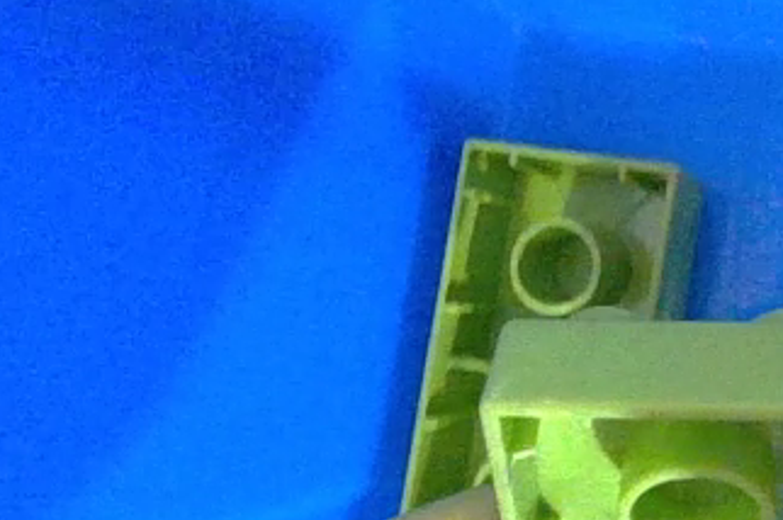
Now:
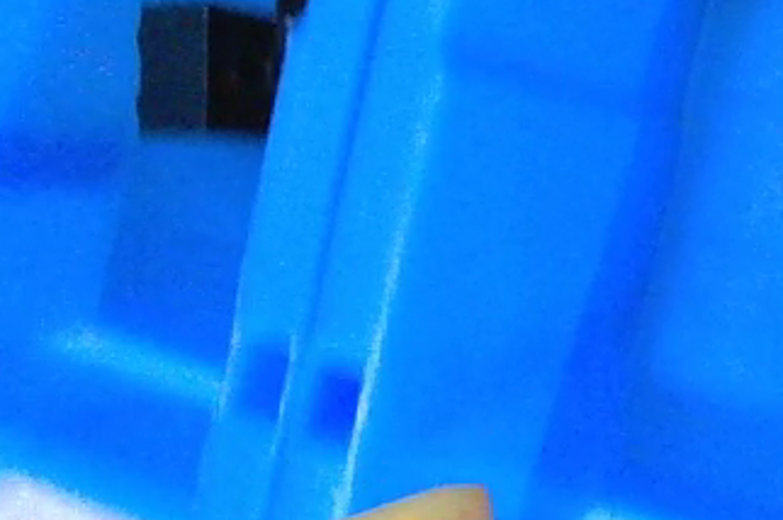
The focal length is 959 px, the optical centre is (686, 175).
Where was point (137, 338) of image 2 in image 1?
out of view
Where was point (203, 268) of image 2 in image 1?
out of view
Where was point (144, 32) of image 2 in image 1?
out of view
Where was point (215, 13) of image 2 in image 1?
out of view
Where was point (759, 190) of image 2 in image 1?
out of view
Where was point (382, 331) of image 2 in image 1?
out of view
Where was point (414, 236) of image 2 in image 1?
out of view
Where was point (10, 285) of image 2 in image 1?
out of view
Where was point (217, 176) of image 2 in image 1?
out of view
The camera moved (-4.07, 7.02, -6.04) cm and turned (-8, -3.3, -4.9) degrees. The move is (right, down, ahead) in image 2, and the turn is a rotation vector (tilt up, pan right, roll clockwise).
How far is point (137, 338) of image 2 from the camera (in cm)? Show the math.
Match in image 1: out of view, so can't triangulate
Estimated depth ≈ 25.9 cm
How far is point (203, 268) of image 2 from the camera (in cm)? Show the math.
Match in image 1: out of view, so can't triangulate
Estimated depth ≈ 25.5 cm
